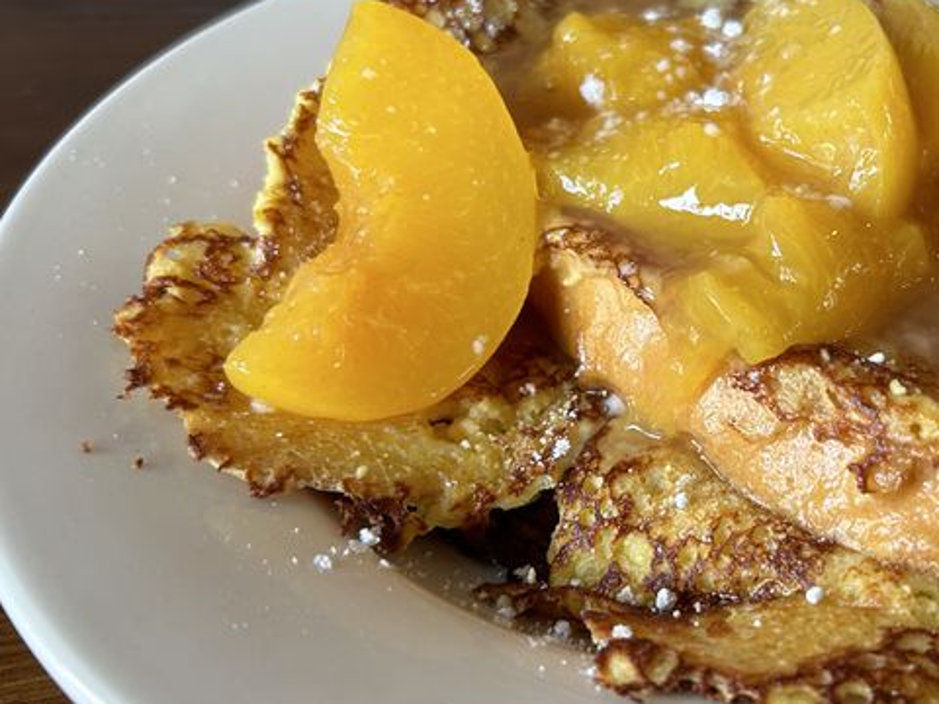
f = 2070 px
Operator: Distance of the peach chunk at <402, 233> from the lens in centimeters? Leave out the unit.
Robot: 31.1
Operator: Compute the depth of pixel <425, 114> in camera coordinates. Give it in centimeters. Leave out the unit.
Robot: 32.0
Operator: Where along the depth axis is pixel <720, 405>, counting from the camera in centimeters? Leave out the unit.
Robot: 30.9
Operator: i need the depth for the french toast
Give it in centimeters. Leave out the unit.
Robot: 30.3
